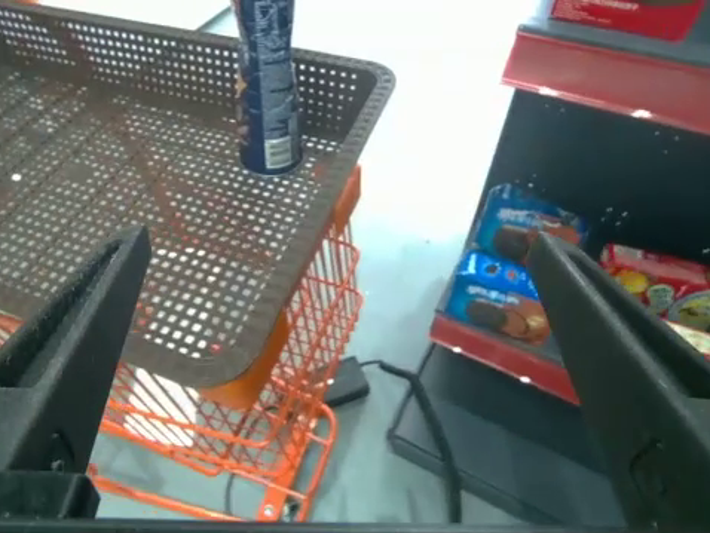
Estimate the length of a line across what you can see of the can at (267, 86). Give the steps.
True span ≈ 5.2 cm
Endpoints: (236, 88), (295, 85)
Apparent span = √((295 - 236)² + (88 - 85)²) = 59 px
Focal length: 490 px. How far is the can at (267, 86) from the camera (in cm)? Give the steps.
Distance from the camera = focal length · true span / apparent span = 490 · 5.2 / 59 = 43.2 cm
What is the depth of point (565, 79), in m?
0.410
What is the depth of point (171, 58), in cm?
53.2
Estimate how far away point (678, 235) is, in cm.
64.6
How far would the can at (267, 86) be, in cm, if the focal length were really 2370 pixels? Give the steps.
Distance from the camera = focal length · true span / apparent span = 2370 · 5.2 / 59 = 208.9 cm
